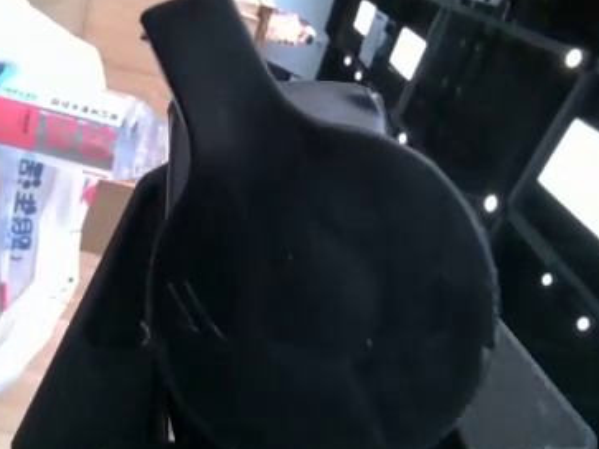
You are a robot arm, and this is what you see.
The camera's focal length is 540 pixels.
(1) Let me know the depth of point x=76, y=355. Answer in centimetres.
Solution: approximately 7.7 centimetres
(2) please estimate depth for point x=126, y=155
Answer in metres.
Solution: approximately 0.321 metres
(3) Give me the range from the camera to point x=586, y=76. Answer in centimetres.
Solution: approximately 394.9 centimetres
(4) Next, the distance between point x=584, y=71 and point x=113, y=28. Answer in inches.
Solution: approximately 155.7 inches
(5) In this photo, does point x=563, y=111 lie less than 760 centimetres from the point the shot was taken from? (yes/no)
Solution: yes
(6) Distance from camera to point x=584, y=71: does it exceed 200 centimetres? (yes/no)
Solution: yes
